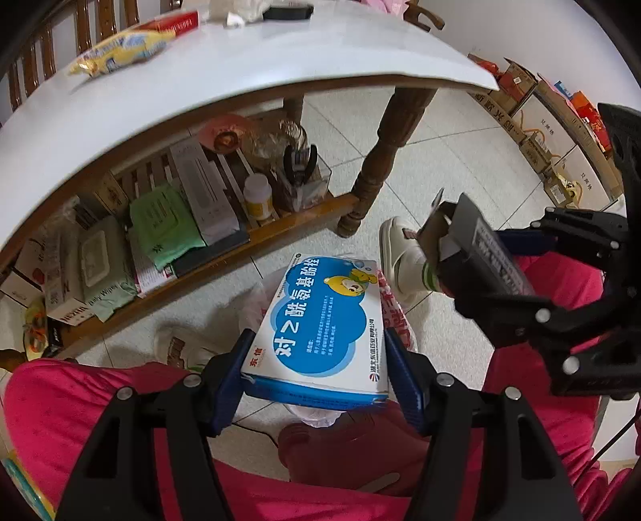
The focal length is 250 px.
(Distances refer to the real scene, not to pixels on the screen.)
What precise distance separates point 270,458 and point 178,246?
1.658 feet

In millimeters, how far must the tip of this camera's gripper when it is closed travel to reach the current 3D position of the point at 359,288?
35

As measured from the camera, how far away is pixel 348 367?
0.094 m

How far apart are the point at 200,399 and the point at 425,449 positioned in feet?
1.045

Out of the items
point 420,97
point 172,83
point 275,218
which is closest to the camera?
point 172,83

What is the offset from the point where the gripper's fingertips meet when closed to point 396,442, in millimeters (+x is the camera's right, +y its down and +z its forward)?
(114, 218, 153)

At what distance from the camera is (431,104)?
3.436 feet

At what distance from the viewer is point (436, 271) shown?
0.111m

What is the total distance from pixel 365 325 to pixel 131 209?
45.8cm

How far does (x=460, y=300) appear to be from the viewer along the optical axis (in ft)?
0.352

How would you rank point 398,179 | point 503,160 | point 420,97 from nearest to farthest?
point 420,97
point 398,179
point 503,160

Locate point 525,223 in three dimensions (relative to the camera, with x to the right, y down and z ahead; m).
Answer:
(1.016, -0.229, 0.871)

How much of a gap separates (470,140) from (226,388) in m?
1.454

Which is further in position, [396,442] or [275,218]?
[275,218]

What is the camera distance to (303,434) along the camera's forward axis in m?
0.411

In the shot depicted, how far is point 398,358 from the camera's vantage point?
3.61 inches

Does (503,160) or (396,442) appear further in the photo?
(503,160)

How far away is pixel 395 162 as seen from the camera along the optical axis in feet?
2.622

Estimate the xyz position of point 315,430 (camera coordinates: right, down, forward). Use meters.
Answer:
(-0.007, 0.317, 0.412)

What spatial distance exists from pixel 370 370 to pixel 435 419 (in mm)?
36

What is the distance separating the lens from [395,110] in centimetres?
29.8

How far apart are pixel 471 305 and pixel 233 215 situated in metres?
0.361

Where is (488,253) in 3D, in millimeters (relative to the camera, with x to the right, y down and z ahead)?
(89, -9, 106)

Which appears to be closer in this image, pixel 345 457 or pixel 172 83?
pixel 172 83

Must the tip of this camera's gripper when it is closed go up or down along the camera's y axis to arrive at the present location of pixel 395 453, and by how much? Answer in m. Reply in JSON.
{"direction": "down", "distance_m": 0.215}

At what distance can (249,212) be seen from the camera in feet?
1.388

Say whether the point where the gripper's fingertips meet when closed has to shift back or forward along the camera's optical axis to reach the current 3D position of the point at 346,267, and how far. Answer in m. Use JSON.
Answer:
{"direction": "forward", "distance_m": 0.027}
